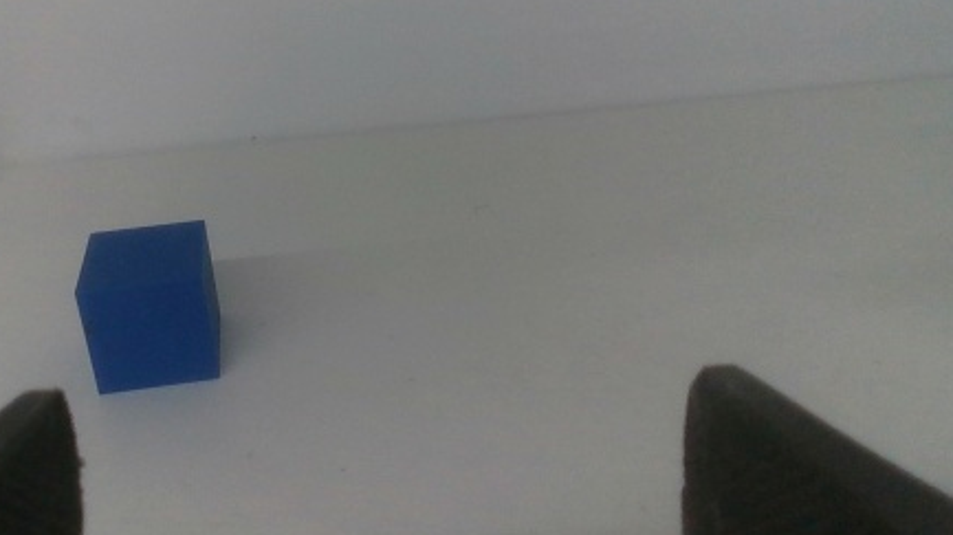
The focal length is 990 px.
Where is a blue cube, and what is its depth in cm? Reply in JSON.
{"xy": [146, 287], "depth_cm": 39.7}
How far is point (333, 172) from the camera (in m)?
0.601
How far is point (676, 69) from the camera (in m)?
0.631
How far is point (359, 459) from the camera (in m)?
0.371
